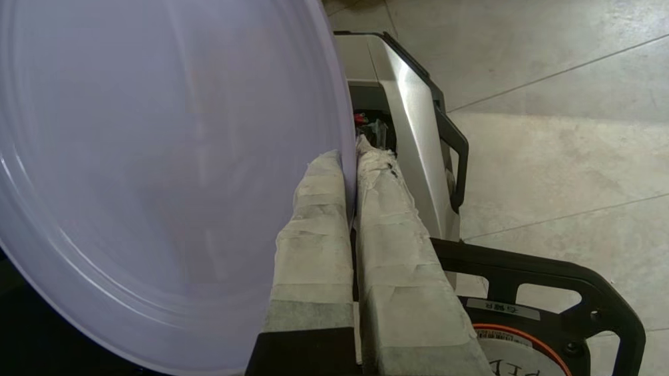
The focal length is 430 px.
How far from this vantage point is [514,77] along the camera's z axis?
1007 millimetres

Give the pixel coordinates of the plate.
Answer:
(133, 143)

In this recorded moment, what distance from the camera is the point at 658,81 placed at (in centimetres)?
92.8

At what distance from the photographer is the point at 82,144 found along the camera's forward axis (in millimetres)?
190

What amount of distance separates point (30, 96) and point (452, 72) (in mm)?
985

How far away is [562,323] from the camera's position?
0.250 m

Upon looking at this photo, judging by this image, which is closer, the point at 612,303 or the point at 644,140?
the point at 612,303

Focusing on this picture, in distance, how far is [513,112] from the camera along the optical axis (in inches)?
40.64

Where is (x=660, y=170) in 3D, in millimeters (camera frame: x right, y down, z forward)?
(720, -40, 981)

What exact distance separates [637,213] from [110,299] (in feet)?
3.784

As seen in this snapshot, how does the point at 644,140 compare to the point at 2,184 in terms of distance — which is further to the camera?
the point at 644,140

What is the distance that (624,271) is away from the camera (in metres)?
1.078

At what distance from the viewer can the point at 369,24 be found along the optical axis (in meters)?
1.067

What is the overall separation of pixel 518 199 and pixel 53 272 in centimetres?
107.8

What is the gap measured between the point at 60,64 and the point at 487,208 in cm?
108.7

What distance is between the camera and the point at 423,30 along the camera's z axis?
103.4 centimetres

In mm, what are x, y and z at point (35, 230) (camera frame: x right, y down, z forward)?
(-143, 20, 199)

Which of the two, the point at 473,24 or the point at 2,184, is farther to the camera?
the point at 473,24
